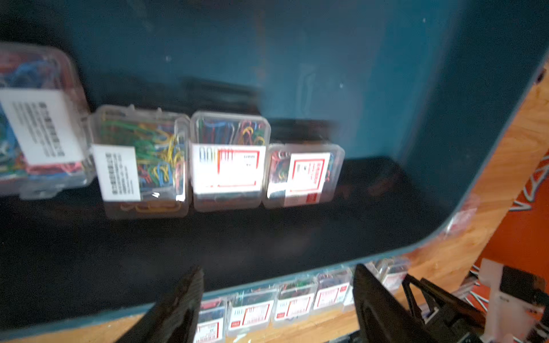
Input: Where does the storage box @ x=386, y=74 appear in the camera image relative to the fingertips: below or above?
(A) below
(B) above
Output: B
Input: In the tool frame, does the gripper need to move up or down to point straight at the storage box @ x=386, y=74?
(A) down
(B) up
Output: B
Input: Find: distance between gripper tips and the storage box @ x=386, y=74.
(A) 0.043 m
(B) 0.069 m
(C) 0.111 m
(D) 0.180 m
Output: D
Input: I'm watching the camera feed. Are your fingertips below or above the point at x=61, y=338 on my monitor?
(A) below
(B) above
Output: B
